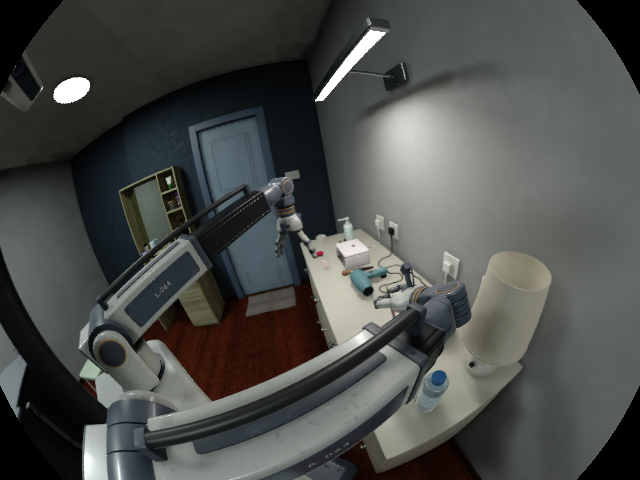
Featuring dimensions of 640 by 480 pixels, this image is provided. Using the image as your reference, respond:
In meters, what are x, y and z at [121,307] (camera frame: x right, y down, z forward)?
(-0.378, 0.128, 0.262)

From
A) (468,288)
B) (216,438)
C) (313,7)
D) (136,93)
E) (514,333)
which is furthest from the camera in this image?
(136,93)

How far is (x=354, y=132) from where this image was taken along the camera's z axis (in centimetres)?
124.3

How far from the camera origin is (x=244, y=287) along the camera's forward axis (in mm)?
2479

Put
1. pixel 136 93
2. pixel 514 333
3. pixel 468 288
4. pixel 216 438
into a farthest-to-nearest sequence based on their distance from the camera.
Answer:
pixel 136 93
pixel 468 288
pixel 514 333
pixel 216 438

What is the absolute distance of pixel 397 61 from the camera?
1.959 ft

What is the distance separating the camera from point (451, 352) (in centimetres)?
50.4

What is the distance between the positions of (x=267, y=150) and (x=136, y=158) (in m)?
1.576

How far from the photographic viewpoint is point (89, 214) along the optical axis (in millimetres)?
1665

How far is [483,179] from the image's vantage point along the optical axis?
458 millimetres

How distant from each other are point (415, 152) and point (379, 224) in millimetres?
547

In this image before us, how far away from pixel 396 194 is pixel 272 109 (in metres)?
1.647

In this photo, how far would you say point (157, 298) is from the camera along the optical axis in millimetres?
330

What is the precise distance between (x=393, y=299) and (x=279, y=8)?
1.774 m

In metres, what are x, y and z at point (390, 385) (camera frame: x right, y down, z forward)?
(0.062, 0.128, 0.148)

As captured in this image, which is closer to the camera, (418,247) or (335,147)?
(418,247)

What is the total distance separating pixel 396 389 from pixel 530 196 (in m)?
0.521

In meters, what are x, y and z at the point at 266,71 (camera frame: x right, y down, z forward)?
(-0.558, -1.757, 1.669)

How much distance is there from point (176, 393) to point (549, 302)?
2.829ft

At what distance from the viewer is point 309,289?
8.054 ft

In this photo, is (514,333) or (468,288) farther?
(468,288)

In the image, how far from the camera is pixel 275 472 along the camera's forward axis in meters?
0.085

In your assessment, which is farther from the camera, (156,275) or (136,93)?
(136,93)
